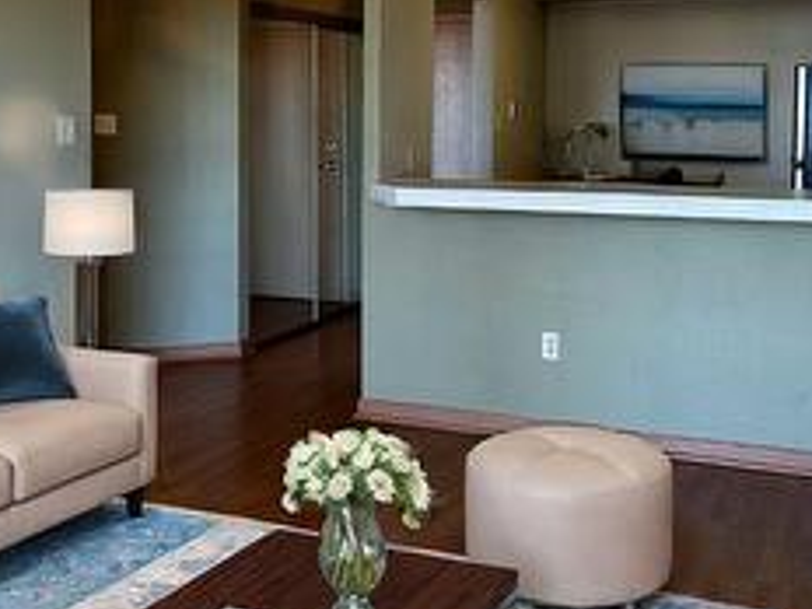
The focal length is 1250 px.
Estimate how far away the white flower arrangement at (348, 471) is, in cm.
252.9
